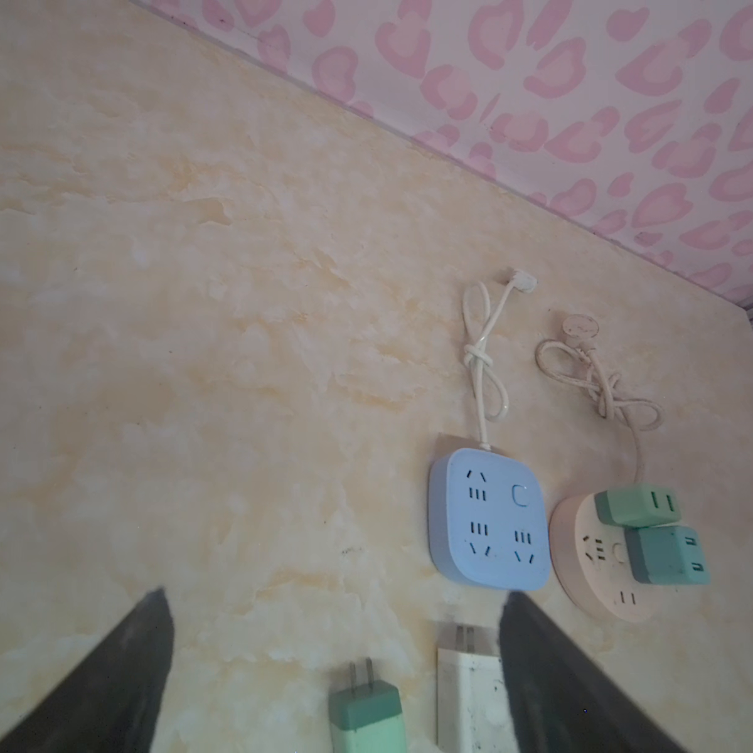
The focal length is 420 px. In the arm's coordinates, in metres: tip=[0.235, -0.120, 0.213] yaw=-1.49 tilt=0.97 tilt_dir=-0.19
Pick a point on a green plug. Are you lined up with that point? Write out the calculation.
Green plug: pixel (367, 707)
Going straight down, the gripper lands at: (206, 606)
Gap right in the image ≈ 0.099 m
Gap up in the image ≈ -0.052 m
Image right, in the arm's axes = (cos(yaw), sin(yaw)) = (cos(-1.49), sin(-1.49)) = (0.081, -0.997)
Image up, in the arm's axes = (-sin(yaw), cos(yaw)) = (0.997, 0.081)
Move = gap right * image right + gap up * image up = 0.099 * (0.081, -0.997) + (-0.052) * (0.997, 0.081) = (-0.044, -0.103) m
Goal = tip + move = (0.235, -0.120) + (-0.044, -0.103) = (0.191, -0.223) m
Length of the move = sqrt((-0.044)^2 + (-0.103)^2) = 0.112 m
Lined up (within 0.02 m)? 0.112 >= 0.02, so no
